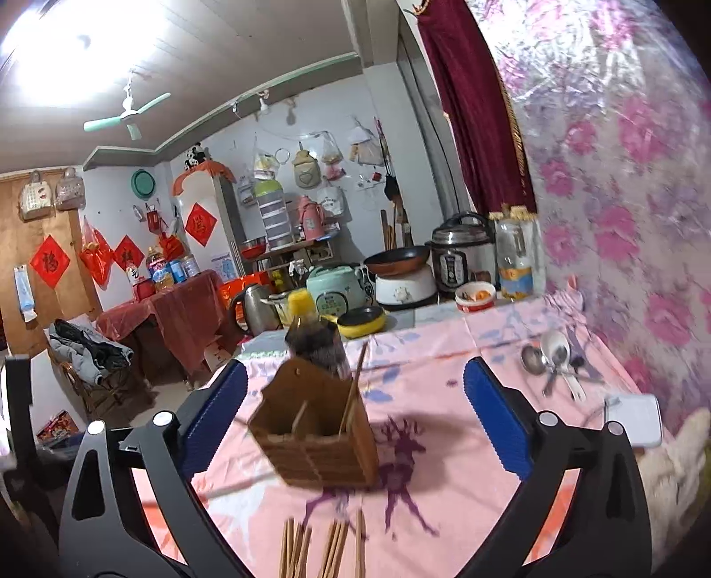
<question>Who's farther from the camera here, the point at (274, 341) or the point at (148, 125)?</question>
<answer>the point at (148, 125)</answer>
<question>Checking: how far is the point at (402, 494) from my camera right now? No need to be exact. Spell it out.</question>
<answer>twenty-eight centimetres</answer>
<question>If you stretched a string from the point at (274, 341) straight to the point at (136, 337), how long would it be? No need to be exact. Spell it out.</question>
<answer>one hundred eighty centimetres</answer>
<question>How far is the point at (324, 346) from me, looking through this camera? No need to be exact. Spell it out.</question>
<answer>thirty-four centimetres</answer>
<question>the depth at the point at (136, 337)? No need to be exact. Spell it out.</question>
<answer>one hundred seventy-four centimetres</answer>
